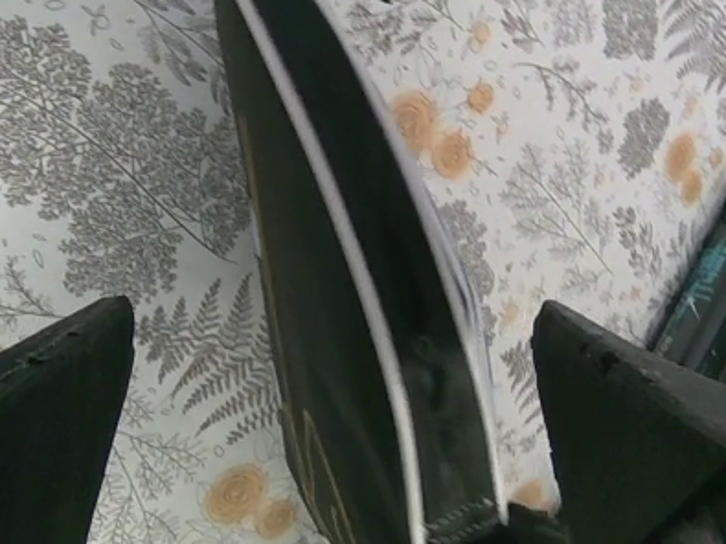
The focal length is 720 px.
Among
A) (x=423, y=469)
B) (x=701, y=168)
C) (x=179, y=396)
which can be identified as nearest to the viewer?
(x=423, y=469)

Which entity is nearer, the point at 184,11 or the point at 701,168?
the point at 184,11

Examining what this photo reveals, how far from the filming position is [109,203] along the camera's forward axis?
32.0cm

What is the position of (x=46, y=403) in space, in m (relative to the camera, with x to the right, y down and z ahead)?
(-0.047, 0.019, 0.105)

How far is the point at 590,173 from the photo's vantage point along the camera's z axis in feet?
1.702

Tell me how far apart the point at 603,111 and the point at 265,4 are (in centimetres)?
37.8

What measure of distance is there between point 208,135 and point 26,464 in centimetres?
25.5

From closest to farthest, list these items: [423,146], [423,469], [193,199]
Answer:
[423,469], [193,199], [423,146]

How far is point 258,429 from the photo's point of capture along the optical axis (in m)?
0.419

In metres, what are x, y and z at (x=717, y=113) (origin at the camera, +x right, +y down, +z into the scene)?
(0.293, -0.132, 0.591)

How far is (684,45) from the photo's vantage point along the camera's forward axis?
0.533 meters

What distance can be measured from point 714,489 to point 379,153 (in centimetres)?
11.0

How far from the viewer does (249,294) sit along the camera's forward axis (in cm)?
38.2

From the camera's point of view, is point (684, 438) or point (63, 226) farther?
point (63, 226)

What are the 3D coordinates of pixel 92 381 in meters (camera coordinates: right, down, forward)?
(-0.047, 0.019, 0.125)

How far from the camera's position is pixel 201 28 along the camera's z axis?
0.315 m

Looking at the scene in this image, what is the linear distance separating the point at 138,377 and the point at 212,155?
0.118 metres

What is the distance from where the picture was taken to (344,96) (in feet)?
0.568

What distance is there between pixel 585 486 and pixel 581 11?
1.337 ft

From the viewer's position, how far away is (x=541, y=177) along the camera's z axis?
48.8 centimetres

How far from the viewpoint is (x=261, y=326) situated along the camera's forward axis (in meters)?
0.395

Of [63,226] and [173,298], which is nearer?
[63,226]

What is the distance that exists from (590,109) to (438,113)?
14.0cm
